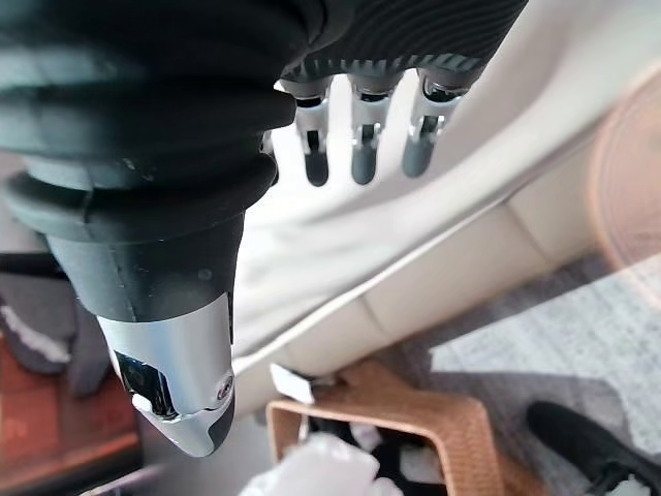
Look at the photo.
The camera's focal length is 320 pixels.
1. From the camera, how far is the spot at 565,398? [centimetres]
The camera is 49.9 centimetres from the spot at 565,398.
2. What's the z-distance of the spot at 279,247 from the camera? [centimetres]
Looks like 36.9 centimetres.
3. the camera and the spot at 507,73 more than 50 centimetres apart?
no
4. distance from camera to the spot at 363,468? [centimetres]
Roughly 45.3 centimetres.
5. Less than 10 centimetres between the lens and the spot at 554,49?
no
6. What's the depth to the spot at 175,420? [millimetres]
The spot at 175,420 sits about 80 millimetres away.
